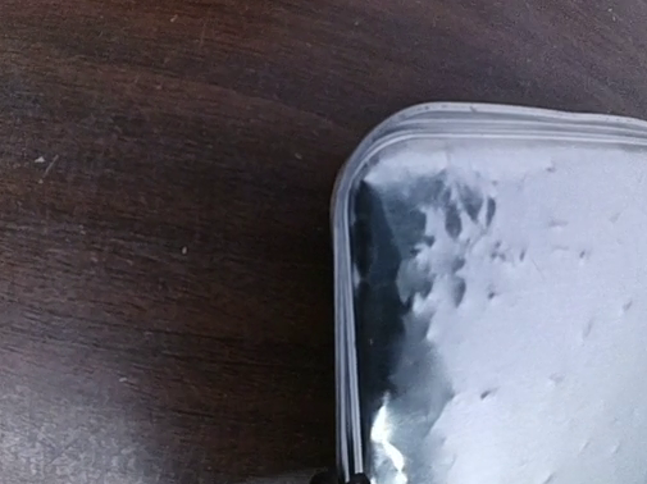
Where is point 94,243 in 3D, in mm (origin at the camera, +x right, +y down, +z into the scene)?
(-49, 0, 85)

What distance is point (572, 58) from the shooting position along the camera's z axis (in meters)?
0.110

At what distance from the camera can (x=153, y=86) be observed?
0.085 m

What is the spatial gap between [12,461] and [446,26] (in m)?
0.158

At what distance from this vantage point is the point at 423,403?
0.327 ft

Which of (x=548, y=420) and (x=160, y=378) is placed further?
(x=548, y=420)

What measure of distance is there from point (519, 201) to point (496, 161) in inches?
0.47

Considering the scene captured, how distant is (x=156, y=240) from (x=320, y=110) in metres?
0.045

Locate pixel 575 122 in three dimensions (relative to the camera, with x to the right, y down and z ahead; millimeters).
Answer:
(74, -36, 110)

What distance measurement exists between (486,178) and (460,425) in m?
0.064

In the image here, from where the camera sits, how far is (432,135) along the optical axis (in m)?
0.097

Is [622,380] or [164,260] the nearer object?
[164,260]

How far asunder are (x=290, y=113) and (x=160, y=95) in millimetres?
29

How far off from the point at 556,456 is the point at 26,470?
0.512 ft

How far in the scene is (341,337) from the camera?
0.311ft

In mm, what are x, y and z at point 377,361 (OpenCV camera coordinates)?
(12, 27, 96)

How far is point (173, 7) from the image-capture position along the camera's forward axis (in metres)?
0.084

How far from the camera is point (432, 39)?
0.099 m

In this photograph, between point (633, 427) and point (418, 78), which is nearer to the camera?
point (418, 78)

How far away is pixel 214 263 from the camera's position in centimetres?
9.1

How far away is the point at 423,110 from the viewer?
9.8 cm
